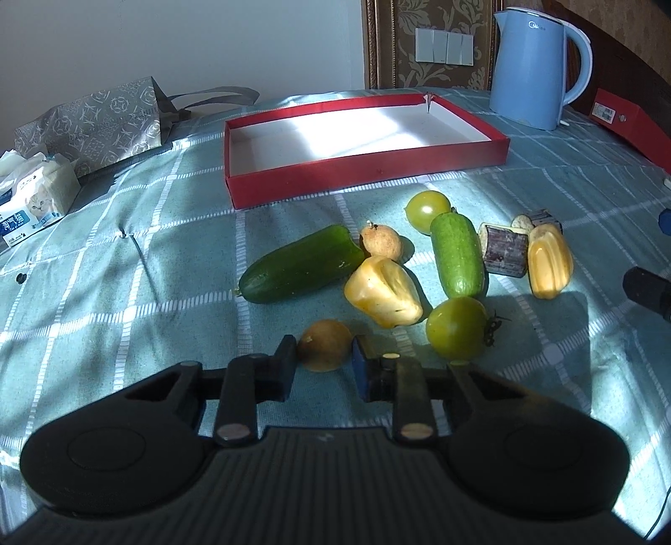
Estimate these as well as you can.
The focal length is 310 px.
distance from camera to the spot at column 217, row 123 = 46.7 centimetres
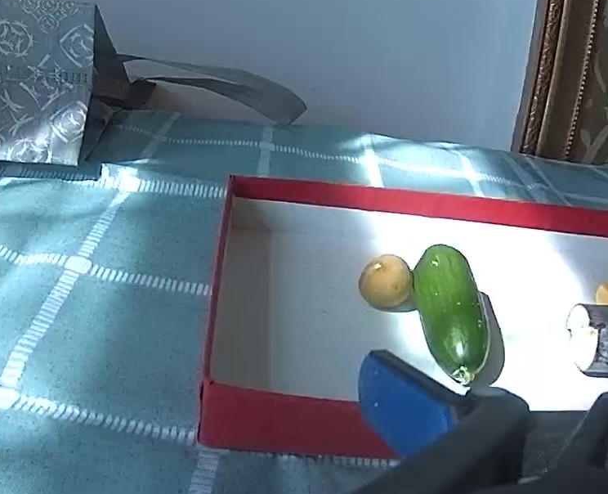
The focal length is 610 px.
distance from camera to the spot at column 413, row 243 = 37.3 centimetres
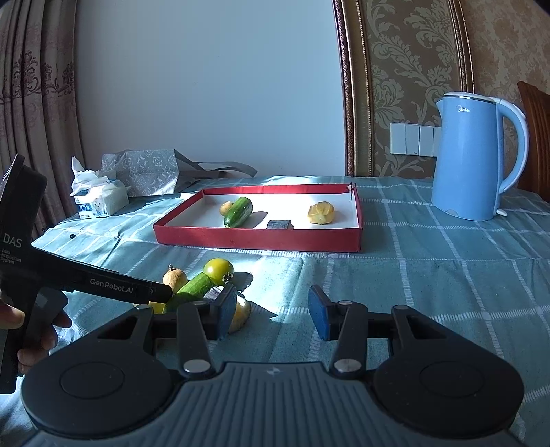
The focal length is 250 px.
distance from camera to the spot at column 421, row 216 = 40.5 centimetres
